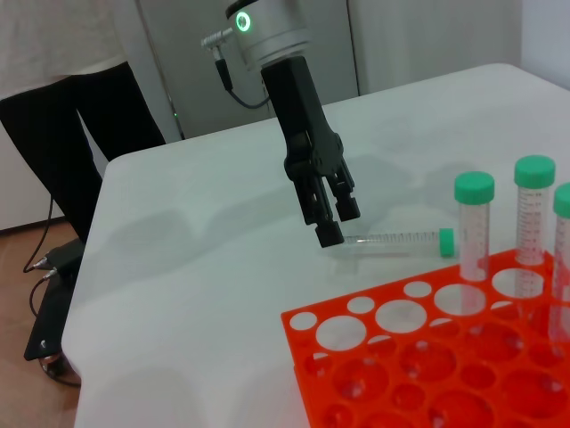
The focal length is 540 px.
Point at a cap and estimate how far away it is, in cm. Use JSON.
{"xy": [474, 186], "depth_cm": 27.2}
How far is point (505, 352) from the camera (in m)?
0.27
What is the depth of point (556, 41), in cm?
69.8
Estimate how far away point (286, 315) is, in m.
0.30
